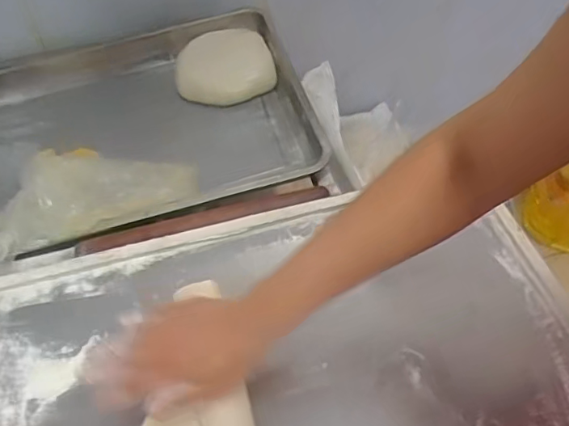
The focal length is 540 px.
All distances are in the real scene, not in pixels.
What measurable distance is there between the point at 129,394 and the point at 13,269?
12.05 inches

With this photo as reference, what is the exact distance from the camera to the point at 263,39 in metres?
0.896

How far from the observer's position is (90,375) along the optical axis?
45.5cm

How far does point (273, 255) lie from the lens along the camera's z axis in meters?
0.626

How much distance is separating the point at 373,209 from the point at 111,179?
408 mm

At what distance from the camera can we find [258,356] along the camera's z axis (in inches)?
17.64

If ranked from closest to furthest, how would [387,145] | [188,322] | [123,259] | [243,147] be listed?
[188,322] → [123,259] → [243,147] → [387,145]

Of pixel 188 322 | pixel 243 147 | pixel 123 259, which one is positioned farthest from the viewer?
pixel 243 147

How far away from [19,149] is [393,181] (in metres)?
0.640

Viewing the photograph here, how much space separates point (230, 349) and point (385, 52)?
2.912ft

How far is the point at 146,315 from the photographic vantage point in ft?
1.586

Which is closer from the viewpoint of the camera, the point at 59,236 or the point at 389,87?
the point at 59,236

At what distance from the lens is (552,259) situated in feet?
4.902

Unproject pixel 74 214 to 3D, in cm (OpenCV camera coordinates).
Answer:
(-26.5, 0.2, 67.3)

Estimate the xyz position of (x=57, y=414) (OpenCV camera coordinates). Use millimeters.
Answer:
(-222, 197, 516)

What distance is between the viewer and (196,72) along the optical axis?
0.847 m

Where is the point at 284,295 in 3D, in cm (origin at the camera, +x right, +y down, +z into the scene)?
(0.0, 6.6, 43.0)

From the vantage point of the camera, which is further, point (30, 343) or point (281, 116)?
point (281, 116)

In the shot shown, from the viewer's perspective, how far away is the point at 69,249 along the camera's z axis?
2.181 feet

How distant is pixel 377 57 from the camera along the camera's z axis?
1.156m

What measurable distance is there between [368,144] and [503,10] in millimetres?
481

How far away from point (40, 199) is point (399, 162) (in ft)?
1.527
